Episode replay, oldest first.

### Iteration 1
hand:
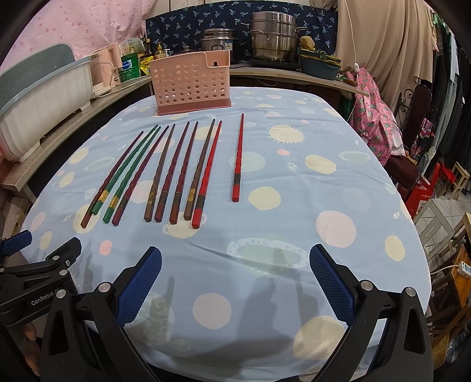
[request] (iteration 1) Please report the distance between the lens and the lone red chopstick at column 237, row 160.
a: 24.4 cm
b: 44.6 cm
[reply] a

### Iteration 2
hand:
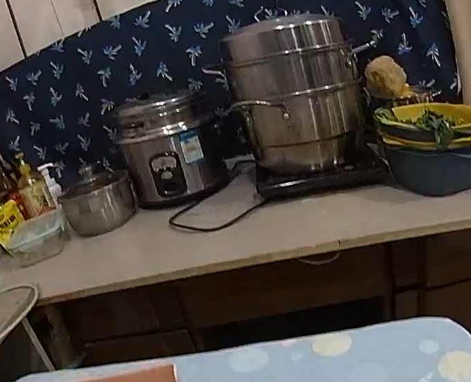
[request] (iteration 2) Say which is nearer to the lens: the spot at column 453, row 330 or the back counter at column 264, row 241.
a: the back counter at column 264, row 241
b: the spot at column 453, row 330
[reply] b
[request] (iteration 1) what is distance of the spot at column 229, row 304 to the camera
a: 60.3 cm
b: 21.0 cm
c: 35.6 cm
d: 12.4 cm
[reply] d
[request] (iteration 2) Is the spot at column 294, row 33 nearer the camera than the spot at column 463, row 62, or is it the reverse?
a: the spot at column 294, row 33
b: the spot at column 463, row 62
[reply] a
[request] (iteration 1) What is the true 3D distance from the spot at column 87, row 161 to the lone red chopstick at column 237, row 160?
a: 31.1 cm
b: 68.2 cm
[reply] a
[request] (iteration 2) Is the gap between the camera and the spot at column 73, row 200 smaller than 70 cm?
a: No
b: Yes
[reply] a
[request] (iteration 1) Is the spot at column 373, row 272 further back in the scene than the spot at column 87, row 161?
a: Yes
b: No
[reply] b
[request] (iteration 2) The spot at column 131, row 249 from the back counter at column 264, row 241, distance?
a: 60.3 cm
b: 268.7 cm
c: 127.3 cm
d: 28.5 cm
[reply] d
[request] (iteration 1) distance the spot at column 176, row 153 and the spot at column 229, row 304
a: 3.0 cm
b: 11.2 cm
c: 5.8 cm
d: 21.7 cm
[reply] d
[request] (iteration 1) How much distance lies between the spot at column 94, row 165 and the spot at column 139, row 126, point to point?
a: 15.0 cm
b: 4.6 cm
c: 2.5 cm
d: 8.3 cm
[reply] a
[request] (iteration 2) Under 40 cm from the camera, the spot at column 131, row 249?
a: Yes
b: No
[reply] b
